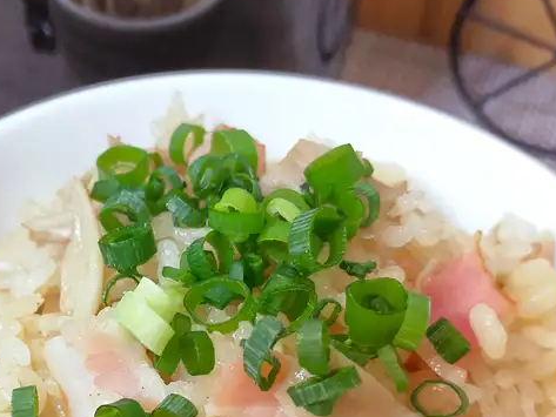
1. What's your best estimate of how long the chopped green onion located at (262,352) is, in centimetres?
About 1 cm.
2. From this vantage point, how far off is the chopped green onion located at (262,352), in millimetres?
About 192 mm.
